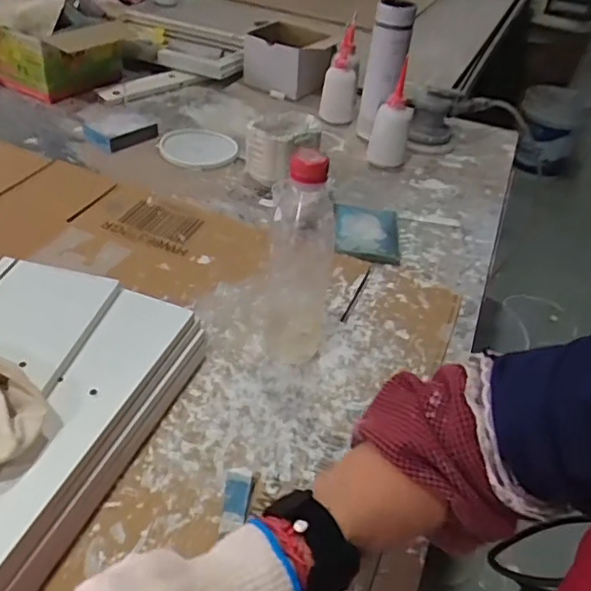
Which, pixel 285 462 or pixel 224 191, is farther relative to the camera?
pixel 224 191

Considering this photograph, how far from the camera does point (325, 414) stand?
56.0 centimetres

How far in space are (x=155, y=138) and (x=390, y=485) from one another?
0.775 metres

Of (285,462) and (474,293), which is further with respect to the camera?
(474,293)

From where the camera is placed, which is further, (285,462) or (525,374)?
(285,462)

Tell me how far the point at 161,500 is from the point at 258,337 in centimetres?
21.1

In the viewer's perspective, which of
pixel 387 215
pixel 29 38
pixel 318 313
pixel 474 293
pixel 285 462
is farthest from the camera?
pixel 29 38

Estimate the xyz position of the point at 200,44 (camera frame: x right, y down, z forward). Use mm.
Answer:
(-205, -543, 1263)

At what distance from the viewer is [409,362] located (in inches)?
24.21

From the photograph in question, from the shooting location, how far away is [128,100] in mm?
1059

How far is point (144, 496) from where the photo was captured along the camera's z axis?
476mm

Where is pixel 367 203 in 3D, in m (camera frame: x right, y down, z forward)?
(0.113, -0.145, 0.918)

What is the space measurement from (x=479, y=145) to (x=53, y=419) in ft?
3.090

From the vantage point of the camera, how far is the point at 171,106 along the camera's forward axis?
1.109 m

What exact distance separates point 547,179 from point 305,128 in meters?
2.074

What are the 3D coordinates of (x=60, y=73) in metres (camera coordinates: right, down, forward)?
(-0.406, -0.383, 1.009)

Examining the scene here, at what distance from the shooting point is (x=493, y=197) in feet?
3.135

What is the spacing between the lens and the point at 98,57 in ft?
3.366

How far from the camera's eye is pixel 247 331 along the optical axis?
0.640 metres

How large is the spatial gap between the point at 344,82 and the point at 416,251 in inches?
19.24

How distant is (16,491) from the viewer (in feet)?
1.321

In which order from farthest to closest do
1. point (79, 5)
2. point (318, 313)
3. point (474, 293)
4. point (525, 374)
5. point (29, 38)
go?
point (79, 5)
point (29, 38)
point (474, 293)
point (318, 313)
point (525, 374)

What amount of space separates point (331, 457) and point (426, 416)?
0.611ft
